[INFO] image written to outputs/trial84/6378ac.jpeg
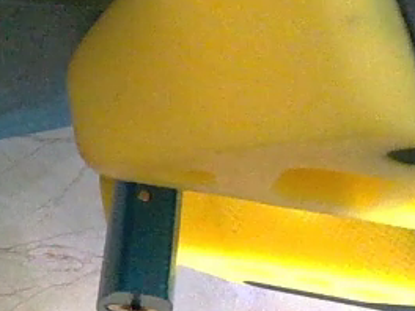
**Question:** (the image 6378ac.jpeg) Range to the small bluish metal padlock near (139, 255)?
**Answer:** Around 90 mm

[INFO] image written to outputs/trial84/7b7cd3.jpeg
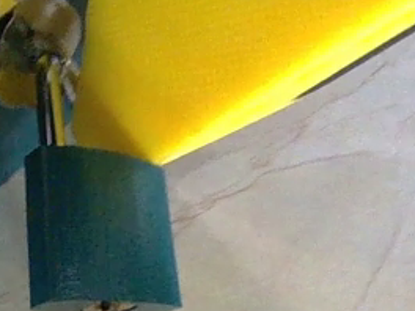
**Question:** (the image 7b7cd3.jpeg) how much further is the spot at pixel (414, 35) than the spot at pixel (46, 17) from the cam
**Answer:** Around 91 mm

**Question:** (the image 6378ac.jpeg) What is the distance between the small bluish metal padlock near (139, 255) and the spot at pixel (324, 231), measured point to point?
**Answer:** Around 39 mm

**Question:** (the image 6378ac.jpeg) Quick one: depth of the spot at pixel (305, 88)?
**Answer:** Around 52 mm

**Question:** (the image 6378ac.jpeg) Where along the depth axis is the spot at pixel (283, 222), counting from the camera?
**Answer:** Around 113 mm

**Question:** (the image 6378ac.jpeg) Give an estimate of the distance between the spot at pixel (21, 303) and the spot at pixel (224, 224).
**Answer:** Around 46 mm

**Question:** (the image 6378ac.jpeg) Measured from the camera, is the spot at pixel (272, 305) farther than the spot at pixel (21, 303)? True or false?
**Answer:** True

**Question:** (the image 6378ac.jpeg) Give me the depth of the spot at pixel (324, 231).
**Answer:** Around 114 mm

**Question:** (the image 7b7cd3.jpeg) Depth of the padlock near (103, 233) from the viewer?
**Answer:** Around 88 mm

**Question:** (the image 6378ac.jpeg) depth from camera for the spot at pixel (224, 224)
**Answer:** Around 112 mm

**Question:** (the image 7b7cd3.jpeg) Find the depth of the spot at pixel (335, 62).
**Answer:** Around 85 mm

